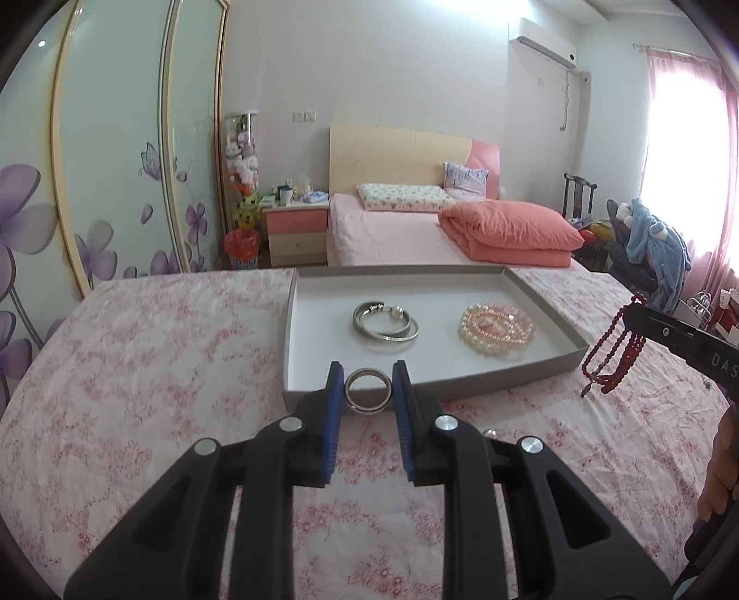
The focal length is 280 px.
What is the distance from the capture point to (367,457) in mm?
190

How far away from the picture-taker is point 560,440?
191 mm

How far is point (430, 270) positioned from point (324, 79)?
2.105 metres

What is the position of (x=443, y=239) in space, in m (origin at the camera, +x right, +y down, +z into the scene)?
(0.403, -0.334, 1.471)

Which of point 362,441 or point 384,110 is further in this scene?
point 384,110

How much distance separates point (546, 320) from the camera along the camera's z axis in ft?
1.071

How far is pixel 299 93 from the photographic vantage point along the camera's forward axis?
168.0cm

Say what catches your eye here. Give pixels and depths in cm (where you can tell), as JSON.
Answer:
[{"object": "plain silver ring bangle", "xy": [368, 410]}, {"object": "nightstand", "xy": [295, 231], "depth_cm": 192.6}, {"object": "orange duvet", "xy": [507, 231], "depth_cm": 116.5}, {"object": "pink floral bedspread", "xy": [161, 369], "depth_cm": 23.6}, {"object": "grey tray", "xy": [288, 333], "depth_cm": 27.0}]

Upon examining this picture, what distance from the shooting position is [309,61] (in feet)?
5.055

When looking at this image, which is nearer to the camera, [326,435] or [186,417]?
[326,435]

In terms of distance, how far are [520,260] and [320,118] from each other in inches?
68.36

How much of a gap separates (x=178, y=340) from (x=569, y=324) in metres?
0.471

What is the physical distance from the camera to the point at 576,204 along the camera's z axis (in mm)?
2037

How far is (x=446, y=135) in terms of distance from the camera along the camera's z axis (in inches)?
78.17

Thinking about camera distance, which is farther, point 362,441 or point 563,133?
point 563,133

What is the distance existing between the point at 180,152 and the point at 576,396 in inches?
73.43

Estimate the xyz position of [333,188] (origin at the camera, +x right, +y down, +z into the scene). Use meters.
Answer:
(-0.268, -0.871, 2.062)

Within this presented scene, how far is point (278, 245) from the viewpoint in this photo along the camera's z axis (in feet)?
6.427
